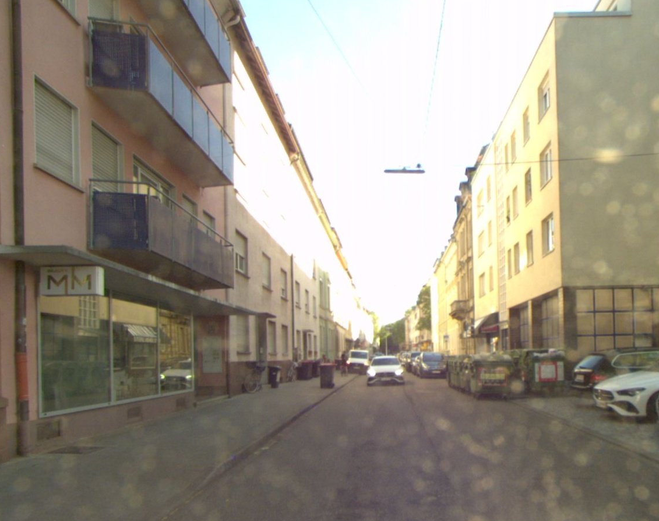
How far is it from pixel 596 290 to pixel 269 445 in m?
14.6

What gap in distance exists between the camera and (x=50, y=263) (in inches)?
283

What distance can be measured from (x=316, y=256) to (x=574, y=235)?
2199 cm

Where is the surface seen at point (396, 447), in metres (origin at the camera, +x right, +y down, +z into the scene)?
(1.18, 3.22, 8.70)

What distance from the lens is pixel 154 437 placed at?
379 inches

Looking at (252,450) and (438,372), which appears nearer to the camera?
(252,450)

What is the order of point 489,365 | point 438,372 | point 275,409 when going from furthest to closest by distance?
point 438,372
point 489,365
point 275,409

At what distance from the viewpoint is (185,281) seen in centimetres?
1256

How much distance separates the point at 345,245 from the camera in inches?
2491

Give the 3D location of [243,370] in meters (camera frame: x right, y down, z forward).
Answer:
(-2.87, 3.86, 18.44)

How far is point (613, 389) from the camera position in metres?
9.97

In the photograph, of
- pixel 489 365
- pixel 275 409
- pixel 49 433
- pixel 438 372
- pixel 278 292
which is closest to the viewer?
pixel 49 433

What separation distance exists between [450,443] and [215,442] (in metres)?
4.19

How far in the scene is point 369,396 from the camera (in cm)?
1944

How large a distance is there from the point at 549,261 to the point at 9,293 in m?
18.2

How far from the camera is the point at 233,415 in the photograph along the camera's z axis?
42.4 feet

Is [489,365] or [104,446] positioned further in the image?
[489,365]

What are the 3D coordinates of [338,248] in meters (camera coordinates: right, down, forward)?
(1.21, -0.93, 53.43)

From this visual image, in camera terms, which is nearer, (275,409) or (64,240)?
(64,240)

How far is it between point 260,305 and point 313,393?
410 cm

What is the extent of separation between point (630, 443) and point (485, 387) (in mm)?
7560

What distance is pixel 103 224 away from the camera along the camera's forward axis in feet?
32.0

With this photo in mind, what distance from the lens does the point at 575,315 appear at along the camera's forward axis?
60.6 feet
